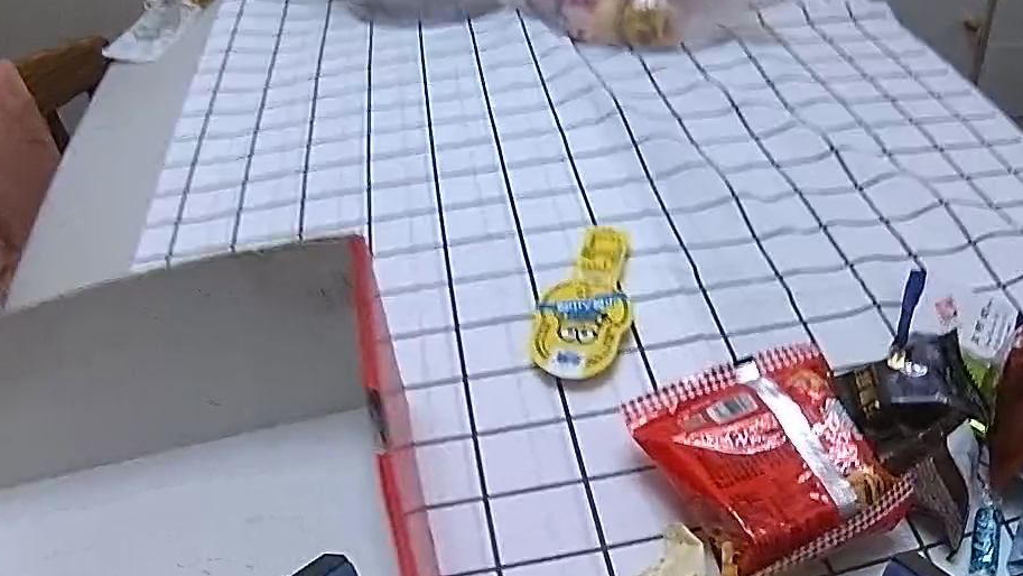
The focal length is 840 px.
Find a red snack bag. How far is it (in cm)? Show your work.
Position in the image: (777, 477)
Opposite edges: (687, 507), (846, 412)
Size in pixels = sqrt((846 - 687)^2 + (507 - 412)^2) = 185 px
True size ≈ 7.9 cm
Distance = focal length * true size / size in pixels = 840 * 7.9 / 185 = 35.9 cm
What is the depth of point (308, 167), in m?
0.56
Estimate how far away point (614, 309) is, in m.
0.45
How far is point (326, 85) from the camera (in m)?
0.65
